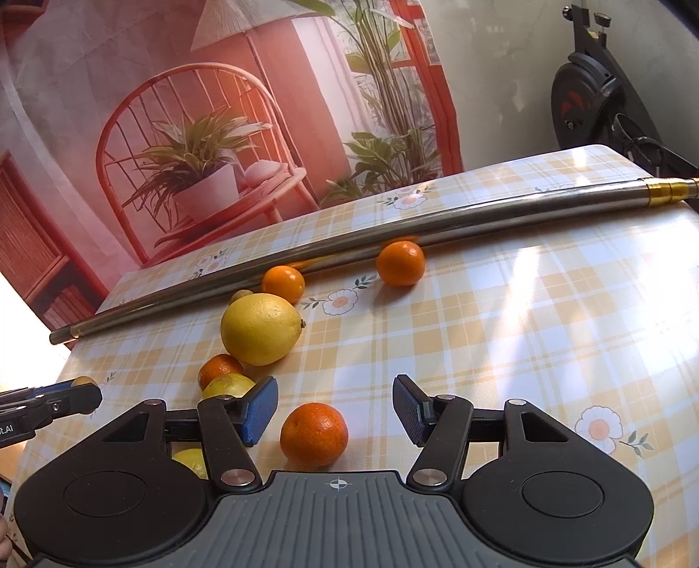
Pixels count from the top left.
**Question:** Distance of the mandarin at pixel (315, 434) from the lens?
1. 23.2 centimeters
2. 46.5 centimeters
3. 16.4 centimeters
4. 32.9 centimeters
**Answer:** 3. 16.4 centimeters

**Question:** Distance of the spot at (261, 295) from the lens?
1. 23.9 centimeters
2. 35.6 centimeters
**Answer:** 1. 23.9 centimeters

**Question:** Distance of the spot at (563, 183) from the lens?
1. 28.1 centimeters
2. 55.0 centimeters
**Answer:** 1. 28.1 centimeters

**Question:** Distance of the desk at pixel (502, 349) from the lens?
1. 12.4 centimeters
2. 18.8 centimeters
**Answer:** 2. 18.8 centimeters

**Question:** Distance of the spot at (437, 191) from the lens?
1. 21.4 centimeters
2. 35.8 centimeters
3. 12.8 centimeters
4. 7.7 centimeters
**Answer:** 2. 35.8 centimeters

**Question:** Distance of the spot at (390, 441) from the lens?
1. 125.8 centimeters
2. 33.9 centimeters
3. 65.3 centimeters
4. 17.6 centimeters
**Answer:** 4. 17.6 centimeters

